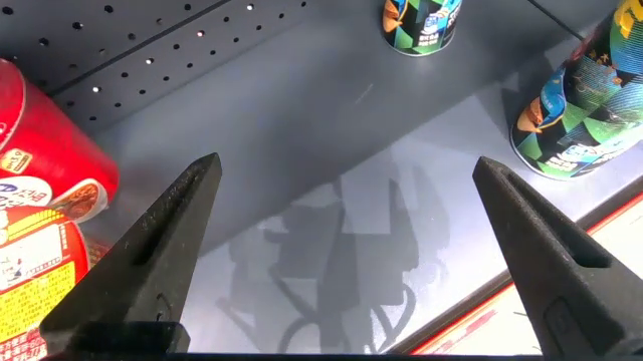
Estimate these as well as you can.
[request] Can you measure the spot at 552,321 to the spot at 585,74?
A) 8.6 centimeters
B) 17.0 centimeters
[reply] B)
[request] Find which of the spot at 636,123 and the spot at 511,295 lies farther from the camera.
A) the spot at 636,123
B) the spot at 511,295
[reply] B)
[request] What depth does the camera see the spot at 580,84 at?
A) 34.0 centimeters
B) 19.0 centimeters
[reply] B)
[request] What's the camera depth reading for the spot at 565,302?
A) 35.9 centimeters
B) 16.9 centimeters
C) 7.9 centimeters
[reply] C)
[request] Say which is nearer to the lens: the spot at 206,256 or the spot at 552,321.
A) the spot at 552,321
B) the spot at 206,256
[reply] A)
